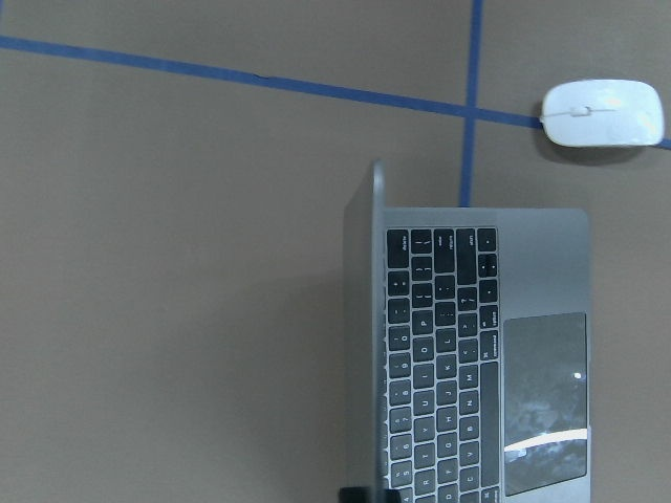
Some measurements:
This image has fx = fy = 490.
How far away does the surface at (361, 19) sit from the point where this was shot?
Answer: 0.422m
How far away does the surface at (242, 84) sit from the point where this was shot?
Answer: 0.405m
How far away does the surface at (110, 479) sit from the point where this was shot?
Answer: 0.370m
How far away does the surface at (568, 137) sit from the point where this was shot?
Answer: 0.422m
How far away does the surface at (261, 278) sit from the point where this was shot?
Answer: 0.395m
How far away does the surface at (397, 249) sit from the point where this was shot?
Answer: 0.335m
